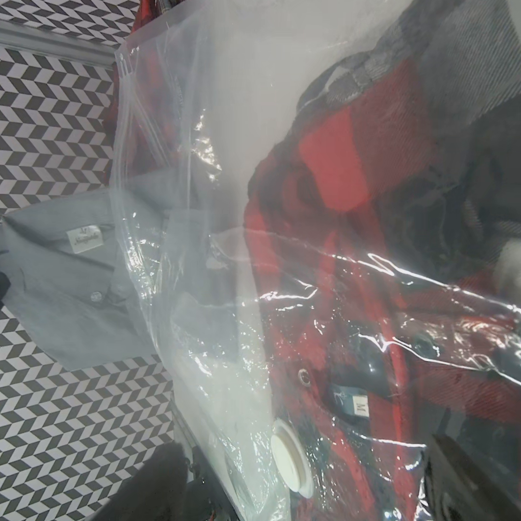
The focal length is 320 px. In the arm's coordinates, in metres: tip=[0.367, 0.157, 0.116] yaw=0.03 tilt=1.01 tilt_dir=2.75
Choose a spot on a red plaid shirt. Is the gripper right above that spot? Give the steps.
Red plaid shirt: pixel (394, 333)
Spot straight below the gripper: (434, 380)
Gap right in the image ≈ -0.018 m
Gap up in the image ≈ 0.016 m
Image right, in the arm's axes = (cos(yaw), sin(yaw)) = (cos(0.03), sin(0.03)) = (1.000, 0.030)
Image up, in the arm's axes = (-sin(yaw), cos(yaw)) = (-0.030, 1.000)
Move = gap right × image right + gap up × image up = -0.018 × (1.000, 0.030) + 0.016 × (-0.030, 1.000) = (-0.018, 0.015) m
Goal = tip + move = (0.367, 0.157) + (-0.018, 0.015) = (0.349, 0.172) m
Length of the move = √((-0.018)² + 0.015²) = 0.023 m
Lined up (within 0.02 m)? 0.023 ≥ 0.02, so no
